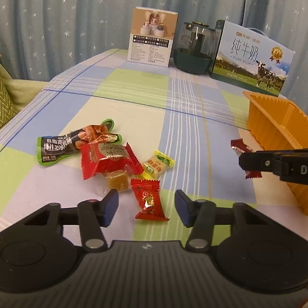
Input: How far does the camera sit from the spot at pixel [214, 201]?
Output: 19.8 centimetres.
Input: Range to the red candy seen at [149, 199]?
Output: 16.7 centimetres.
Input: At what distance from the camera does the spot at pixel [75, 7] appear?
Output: 53.1 centimetres.
